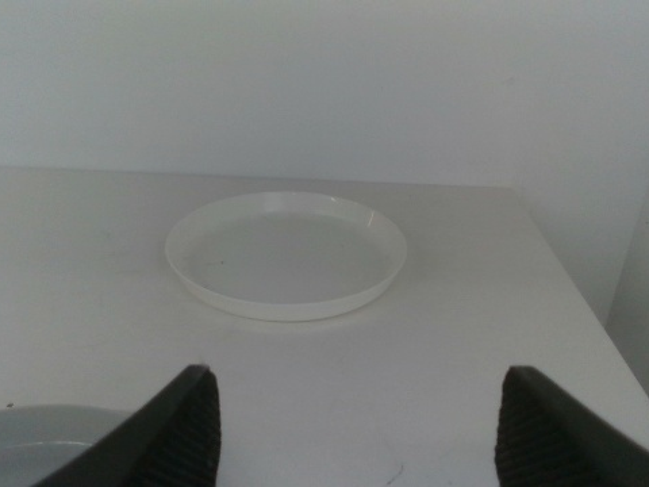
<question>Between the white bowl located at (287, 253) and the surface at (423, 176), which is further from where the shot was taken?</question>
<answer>the surface at (423, 176)</answer>
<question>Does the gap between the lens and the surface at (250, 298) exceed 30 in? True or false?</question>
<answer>false</answer>
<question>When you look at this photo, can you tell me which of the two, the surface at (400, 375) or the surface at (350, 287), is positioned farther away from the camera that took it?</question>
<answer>the surface at (350, 287)</answer>
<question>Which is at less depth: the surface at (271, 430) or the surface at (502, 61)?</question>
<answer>the surface at (271, 430)</answer>
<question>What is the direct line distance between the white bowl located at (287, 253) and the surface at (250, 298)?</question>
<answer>around 2.8 in</answer>
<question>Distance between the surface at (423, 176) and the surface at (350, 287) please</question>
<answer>around 9.2 in</answer>
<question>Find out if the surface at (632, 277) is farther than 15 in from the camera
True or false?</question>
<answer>true</answer>
